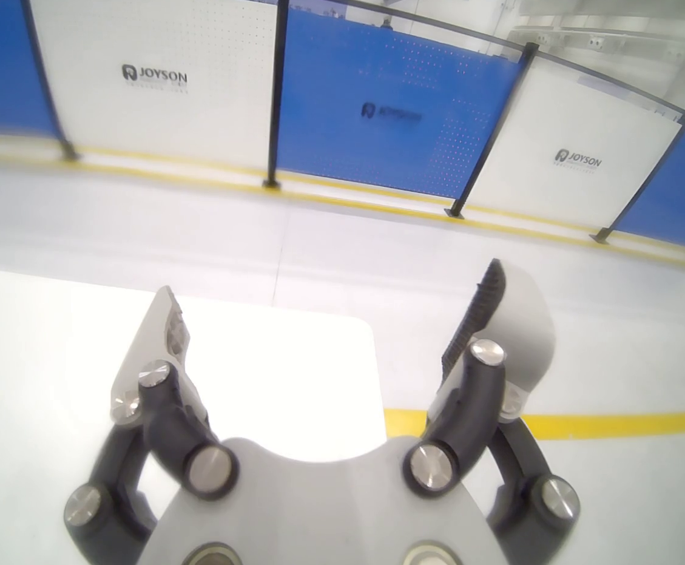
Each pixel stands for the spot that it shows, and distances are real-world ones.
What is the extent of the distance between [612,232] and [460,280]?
6.392 feet

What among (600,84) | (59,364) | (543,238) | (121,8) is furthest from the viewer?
(543,238)

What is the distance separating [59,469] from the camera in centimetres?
27.2

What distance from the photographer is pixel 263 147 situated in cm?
185.3

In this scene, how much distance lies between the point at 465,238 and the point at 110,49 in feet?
7.822

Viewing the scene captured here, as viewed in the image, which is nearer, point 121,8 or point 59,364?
point 59,364

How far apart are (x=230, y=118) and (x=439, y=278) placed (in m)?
1.585

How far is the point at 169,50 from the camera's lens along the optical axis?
1.432m

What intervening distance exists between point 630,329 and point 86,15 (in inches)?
136.02

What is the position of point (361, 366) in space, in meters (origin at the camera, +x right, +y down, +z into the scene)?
(0.029, 0.124, 0.442)

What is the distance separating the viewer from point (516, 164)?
2031 millimetres

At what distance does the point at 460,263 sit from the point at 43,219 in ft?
7.462

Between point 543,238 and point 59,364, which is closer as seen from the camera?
point 59,364

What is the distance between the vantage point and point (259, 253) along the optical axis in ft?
4.844

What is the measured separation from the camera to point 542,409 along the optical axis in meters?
1.171

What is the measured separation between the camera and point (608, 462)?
1.066 metres

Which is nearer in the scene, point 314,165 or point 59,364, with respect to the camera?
point 59,364

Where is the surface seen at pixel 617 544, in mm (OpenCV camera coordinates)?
(908, 866, 882)

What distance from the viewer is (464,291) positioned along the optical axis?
1581mm

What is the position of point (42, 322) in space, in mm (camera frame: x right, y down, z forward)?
(-423, 58, 375)

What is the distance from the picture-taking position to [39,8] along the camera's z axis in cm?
120.1

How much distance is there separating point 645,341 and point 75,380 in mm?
2396

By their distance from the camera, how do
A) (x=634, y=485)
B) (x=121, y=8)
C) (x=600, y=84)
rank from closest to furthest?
(x=634, y=485), (x=121, y=8), (x=600, y=84)
